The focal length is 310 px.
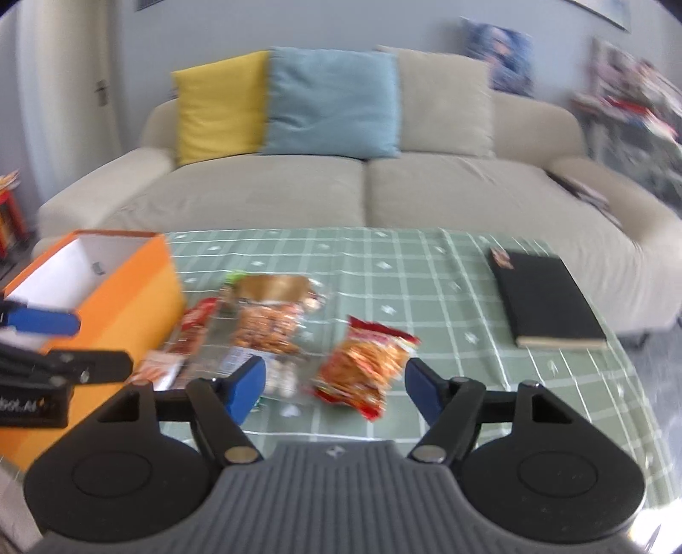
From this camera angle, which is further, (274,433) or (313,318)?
(313,318)

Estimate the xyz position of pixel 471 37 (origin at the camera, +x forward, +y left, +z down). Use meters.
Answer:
(0.912, -0.552, -1.018)

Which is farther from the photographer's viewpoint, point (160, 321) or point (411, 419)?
point (160, 321)

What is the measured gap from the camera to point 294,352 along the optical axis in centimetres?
31.4

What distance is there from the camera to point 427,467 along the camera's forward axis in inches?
1.99

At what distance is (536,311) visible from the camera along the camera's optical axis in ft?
1.144

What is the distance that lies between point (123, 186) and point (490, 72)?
4.683 ft

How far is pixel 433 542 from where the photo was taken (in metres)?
0.033

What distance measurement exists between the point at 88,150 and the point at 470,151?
281.1cm

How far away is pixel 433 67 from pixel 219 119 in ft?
2.538

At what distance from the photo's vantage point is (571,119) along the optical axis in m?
0.950

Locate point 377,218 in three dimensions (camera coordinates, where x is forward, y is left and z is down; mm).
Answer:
(611, -82, -134)

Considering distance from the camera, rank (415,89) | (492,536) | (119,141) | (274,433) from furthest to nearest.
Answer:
(119,141) > (415,89) > (274,433) > (492,536)

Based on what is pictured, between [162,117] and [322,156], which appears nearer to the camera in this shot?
[322,156]

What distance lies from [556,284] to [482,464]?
45.2 cm

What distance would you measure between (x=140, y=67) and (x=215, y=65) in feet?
2.153

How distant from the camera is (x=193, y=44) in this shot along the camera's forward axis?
103.4cm

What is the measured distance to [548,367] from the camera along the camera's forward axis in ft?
0.961

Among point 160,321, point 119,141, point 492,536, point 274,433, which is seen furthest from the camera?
point 119,141

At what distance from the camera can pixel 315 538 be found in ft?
0.116

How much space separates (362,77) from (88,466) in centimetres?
107.6

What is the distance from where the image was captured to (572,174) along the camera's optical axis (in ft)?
2.813

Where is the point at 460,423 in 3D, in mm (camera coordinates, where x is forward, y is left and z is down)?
(66, -30, 32)
